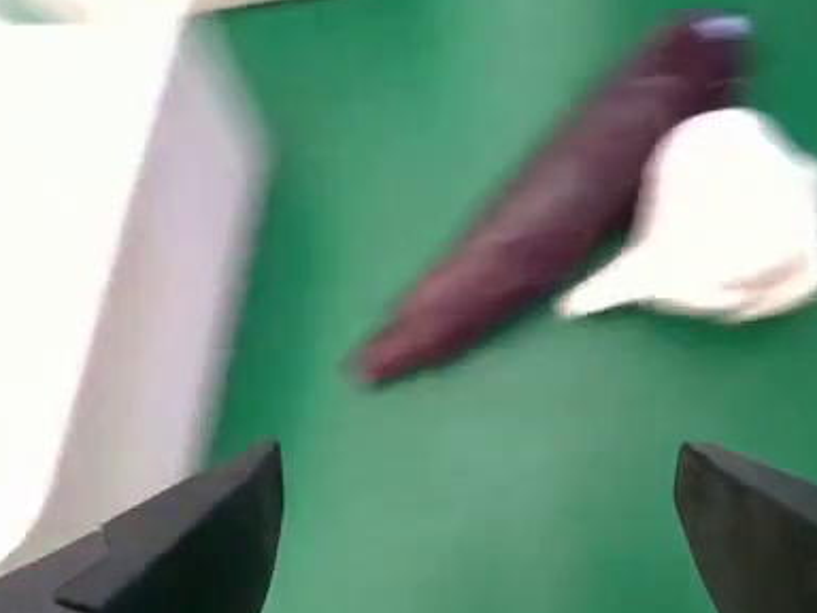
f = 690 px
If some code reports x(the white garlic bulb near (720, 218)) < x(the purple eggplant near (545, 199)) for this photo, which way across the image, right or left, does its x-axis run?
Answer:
left
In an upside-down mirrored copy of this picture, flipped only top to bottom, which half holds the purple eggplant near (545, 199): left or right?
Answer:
right
